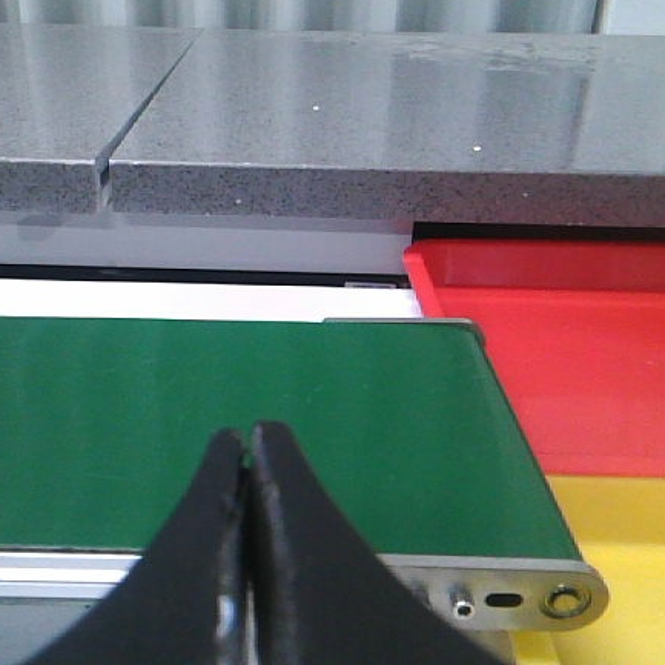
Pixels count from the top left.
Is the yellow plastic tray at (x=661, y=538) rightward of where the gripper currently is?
Yes.
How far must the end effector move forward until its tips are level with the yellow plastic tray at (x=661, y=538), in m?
Approx. 0.176 m.
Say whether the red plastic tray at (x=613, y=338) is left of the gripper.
No.
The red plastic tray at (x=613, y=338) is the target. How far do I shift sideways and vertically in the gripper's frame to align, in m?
The gripper should go 0.233 m right and 0.139 m down.
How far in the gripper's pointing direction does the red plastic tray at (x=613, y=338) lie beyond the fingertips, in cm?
35.4 cm from the fingertips.
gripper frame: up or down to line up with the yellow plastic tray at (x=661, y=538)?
It's down.
